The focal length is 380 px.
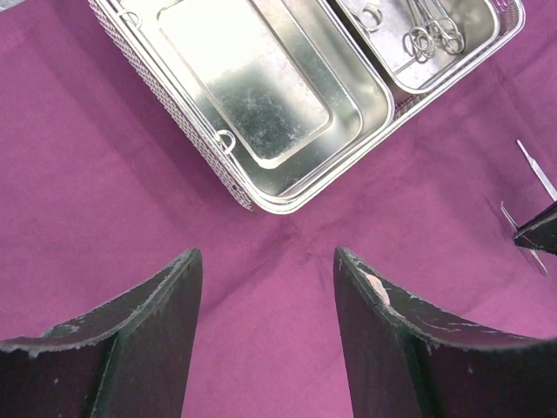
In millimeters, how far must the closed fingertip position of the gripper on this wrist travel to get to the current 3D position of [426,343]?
92

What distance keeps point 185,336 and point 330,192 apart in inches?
10.41

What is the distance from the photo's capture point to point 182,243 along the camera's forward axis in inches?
12.52

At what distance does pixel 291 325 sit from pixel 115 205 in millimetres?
182

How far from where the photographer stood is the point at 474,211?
0.41 meters

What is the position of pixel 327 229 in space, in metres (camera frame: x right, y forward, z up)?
(0.046, 0.357, -0.019)

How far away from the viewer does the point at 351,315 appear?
11.4 cm

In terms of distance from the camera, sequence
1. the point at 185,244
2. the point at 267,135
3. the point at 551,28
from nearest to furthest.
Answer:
the point at 185,244 < the point at 267,135 < the point at 551,28

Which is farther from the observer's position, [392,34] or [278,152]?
[392,34]

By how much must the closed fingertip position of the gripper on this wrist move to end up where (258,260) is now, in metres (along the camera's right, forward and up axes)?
(-0.014, 0.185, -0.027)

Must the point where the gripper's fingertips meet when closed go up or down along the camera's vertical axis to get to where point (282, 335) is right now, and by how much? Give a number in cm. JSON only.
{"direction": "down", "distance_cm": 9.3}

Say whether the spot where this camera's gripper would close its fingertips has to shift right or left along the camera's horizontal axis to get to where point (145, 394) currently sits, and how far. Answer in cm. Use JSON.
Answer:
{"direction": "left", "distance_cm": 2.4}

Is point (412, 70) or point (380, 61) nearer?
point (380, 61)

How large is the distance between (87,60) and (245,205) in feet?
0.60

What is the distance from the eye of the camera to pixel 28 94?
29.9 centimetres

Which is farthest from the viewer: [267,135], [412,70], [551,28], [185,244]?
[551,28]

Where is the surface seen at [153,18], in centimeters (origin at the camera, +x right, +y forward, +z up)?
(-11.0, 32.8, 16.8)

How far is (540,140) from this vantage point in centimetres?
45.0

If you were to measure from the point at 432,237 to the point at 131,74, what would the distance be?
0.33 meters

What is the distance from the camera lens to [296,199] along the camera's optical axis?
281 mm

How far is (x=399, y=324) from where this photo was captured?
0.08 metres

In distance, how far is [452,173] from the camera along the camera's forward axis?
407mm

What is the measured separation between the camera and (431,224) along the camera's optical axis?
390 millimetres

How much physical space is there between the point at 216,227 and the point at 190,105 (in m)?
0.11

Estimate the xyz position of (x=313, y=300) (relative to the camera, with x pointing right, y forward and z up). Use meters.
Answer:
(0.032, 0.344, -0.083)

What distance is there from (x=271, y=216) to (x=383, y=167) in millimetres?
130

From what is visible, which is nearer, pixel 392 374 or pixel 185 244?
pixel 392 374
